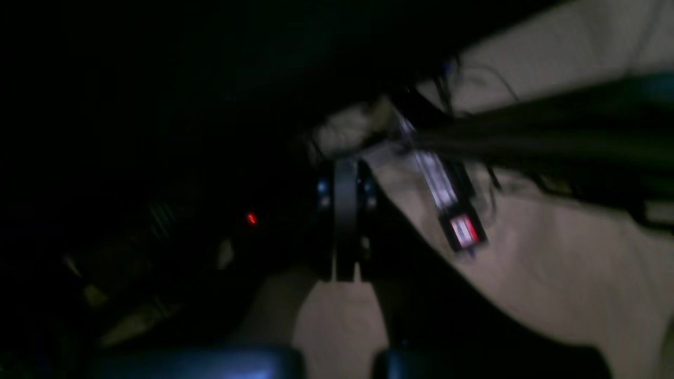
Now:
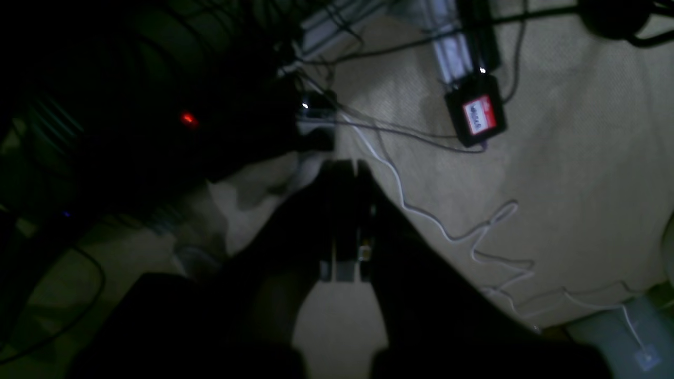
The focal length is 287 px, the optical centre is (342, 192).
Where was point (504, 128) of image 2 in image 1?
[485, 241]
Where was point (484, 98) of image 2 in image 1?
[465, 216]
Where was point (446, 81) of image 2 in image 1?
[438, 206]
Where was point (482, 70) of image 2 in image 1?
[463, 200]
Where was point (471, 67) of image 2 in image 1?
[456, 199]
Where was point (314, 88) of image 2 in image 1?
[342, 204]
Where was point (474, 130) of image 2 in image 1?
[462, 242]
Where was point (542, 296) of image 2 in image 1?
out of view
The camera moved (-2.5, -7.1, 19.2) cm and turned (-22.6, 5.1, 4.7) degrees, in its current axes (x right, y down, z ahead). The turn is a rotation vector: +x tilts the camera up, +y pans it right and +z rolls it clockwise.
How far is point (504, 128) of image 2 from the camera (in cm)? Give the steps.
Match in image 1: (485, 241)
Lens distortion: small
Corrected for the turn = (485, 241) rotated by (22.6, -5.1, -4.7) degrees = (455, 116)
Disparity in x = 455 - 504 = -49 px
Pixels from centre = 455 - 342 = 113 px
Depth = (focal length * move right - pixels from centre * move ahead) / disparity = (287 * (-2.5) - 113 * 19.2) / (-49) = (-717.5 - 2169.6) / (-49) = -2887.1 / (-49) = 58.9 cm
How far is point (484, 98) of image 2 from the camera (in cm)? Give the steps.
Match in image 1: (465, 216)
Lens distortion: small
Corrected for the turn = (465, 216) rotated by (22.6, -5.1, -4.7) degrees = (438, 91)
Disparity in x = 438 - 484 = -46 px
Pixels from centre = 438 - 342 = 96 px
Depth = (focal length * move right - pixels from centre * move ahead) / disparity = (287 * (-2.5) - 96 * 19.2) / (-46) = (-717.5 - 1843.2) / (-46) = -2560.7 / (-46) = 55.7 cm
